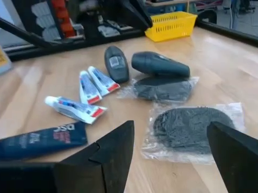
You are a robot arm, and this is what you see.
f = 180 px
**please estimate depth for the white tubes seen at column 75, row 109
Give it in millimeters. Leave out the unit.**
247

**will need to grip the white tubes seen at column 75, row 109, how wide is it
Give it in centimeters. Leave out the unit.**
2.5

